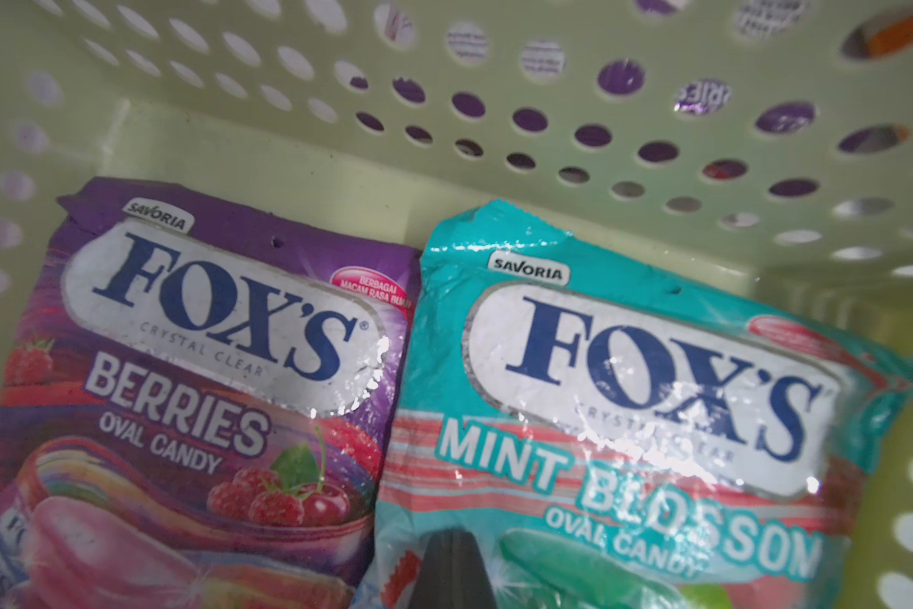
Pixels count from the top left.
Query: For a narrow frame that holds only half the photo, right or left, which half should go in so the part of the purple candy bag at (x=169, y=504) is included?
Result: Left.
Query: If an object sitting exactly at the photo's centre swapped places with the purple candy bag at (x=169, y=504), which way would the purple candy bag at (x=169, y=504) move, right or left?
Result: Right.
